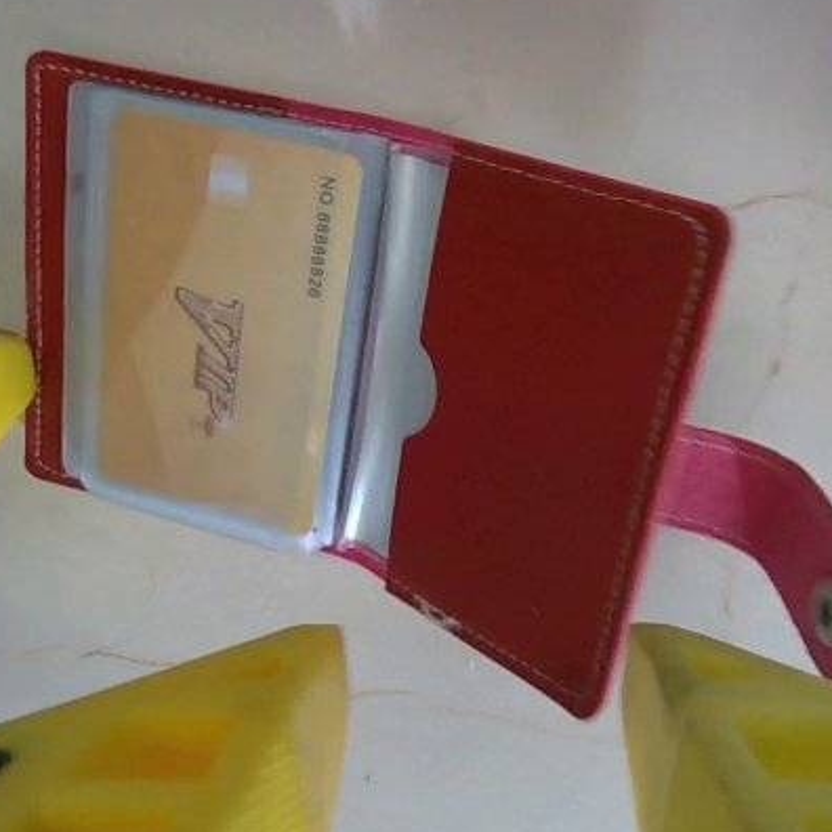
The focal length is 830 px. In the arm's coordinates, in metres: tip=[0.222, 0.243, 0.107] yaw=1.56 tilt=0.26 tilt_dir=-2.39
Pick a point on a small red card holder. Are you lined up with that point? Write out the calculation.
Small red card holder: at (543, 396)
Spot straight below the gripper: (551, 445)
Error right in the image ≈ -0.002 m
Error up in the image ≈ 0.009 m
Image right, in the arm's axes = (cos(yaw), sin(yaw)) = (cos(1.56), sin(1.56)) = (0.011, 1.000)
Image up, in the arm's axes = (-sin(yaw), cos(yaw)) = (-1.000, 0.011)
Move = error right × image right + error up × image up = -0.002 × (0.011, 1.000) + 0.009 × (-1.000, 0.011) = (-0.009, -0.002) m
Goal = tip + move = (0.222, 0.243) + (-0.009, -0.002) = (0.213, 0.241) m
Length of the move = √((-0.009)² + (-0.002)²) = 0.009 m
Lined up (within 0.02 m)? 0.009 < 0.02, so yes
